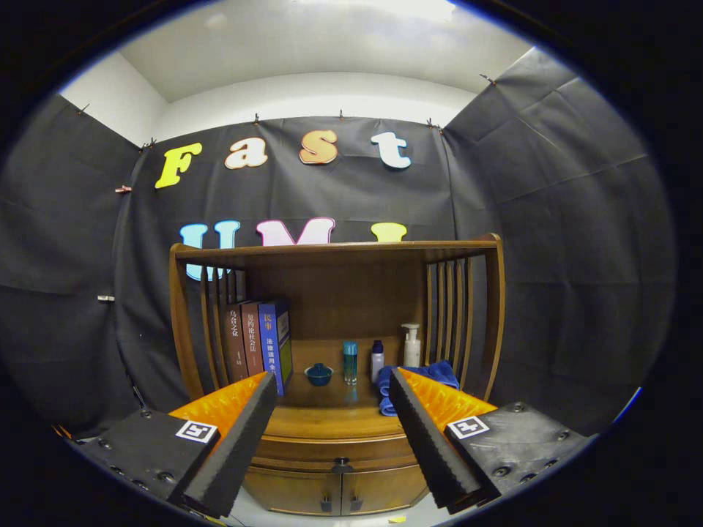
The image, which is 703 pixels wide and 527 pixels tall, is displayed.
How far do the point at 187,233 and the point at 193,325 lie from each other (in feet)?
1.667

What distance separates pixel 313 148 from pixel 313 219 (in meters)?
0.525

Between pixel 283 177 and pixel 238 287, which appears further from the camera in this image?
pixel 283 177

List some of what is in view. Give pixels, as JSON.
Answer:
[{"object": "small dark knob", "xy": [341, 464]}]

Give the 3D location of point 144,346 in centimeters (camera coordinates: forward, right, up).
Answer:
(80.3, -104.6, -47.8)

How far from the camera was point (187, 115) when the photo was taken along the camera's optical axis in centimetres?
116.9

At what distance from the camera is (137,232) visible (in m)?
0.865

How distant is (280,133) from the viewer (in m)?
1.187

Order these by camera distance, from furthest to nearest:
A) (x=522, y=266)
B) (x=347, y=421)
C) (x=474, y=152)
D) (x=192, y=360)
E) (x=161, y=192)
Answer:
1. (x=474, y=152)
2. (x=161, y=192)
3. (x=522, y=266)
4. (x=347, y=421)
5. (x=192, y=360)

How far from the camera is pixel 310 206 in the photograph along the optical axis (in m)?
1.113

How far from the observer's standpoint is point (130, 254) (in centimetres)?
83.8

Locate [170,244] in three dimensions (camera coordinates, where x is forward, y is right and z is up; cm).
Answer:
(93.0, -88.3, 12.2)

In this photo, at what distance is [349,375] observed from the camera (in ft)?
1.856

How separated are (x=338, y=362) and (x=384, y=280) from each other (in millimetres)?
309

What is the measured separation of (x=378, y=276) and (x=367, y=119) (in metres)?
1.324

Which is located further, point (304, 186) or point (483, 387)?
point (304, 186)

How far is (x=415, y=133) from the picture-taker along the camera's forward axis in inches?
53.49

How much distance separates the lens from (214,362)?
395 millimetres
